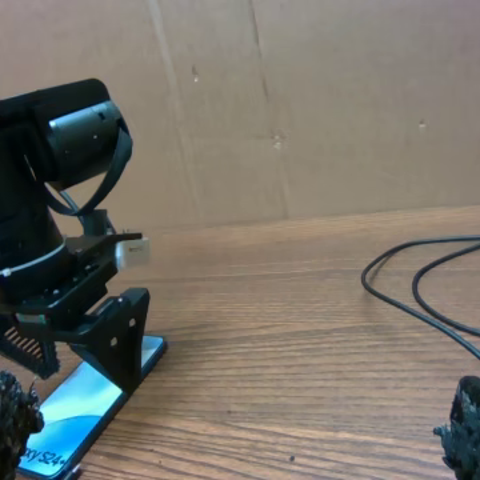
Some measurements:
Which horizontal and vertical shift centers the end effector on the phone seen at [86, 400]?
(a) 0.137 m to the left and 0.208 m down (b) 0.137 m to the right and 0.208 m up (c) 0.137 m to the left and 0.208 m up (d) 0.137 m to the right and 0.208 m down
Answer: a
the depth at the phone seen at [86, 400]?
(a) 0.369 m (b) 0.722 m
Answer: a
